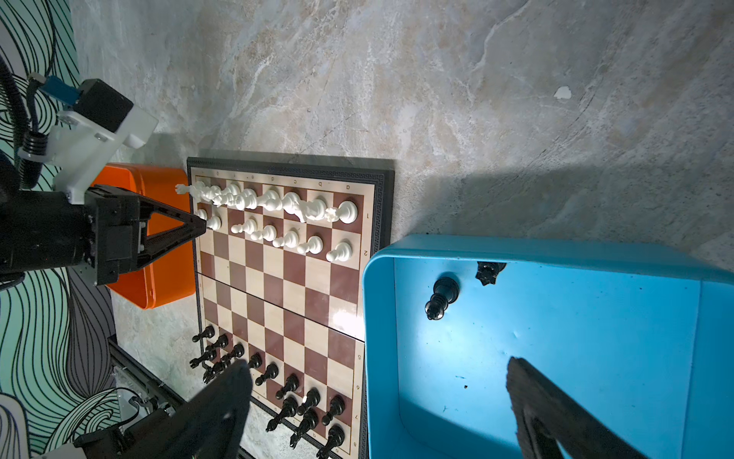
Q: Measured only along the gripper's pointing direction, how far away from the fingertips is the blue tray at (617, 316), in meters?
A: Close to 0.055 m.
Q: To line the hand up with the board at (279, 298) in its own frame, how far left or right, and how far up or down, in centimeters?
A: The sideways and vertical offset from the gripper's axis to the board at (279, 298) is 10.5 cm left and 10.8 cm down.
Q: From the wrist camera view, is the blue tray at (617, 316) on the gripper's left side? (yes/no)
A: no
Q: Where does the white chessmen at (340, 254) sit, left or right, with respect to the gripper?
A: Left, that's it.
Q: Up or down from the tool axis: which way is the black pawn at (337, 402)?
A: In the tool frame, pointing straight at the black pawn at (337, 402) requires the gripper to move down.
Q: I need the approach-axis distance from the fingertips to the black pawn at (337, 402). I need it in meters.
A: 0.095 m forward.
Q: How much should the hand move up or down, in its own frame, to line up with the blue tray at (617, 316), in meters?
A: The up/down offset of the blue tray at (617, 316) from the tool axis, in gripper coordinates, is 0.031 m down.
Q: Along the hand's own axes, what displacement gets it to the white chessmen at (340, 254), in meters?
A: Shift 0.030 m left, 0.036 m down and 0.131 m forward.
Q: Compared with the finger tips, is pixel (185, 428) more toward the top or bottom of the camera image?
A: Pixel (185, 428) is nearer the bottom of the camera image than the finger tips.
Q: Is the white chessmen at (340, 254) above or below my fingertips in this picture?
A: The white chessmen at (340, 254) appears above the fingertips in the picture.
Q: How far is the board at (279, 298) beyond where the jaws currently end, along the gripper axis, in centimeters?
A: Close to 16.0 cm.
